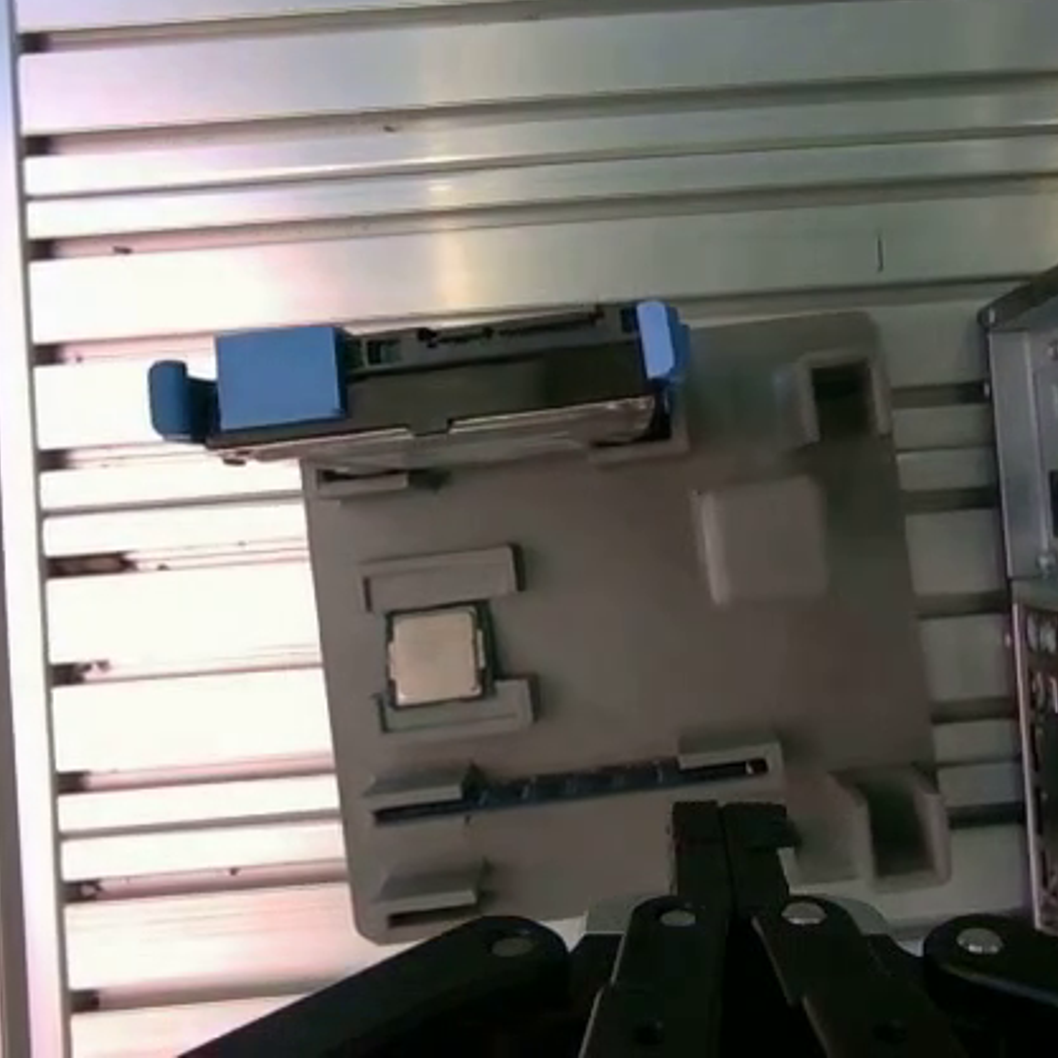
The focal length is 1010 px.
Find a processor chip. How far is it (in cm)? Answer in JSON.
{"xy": [432, 658], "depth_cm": 35.6}
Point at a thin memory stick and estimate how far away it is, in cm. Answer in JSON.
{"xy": [564, 787], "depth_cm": 35.3}
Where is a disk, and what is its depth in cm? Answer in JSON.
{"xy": [437, 379], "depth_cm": 22.2}
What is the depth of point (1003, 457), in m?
0.372
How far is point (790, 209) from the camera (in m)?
0.383
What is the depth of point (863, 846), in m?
0.330
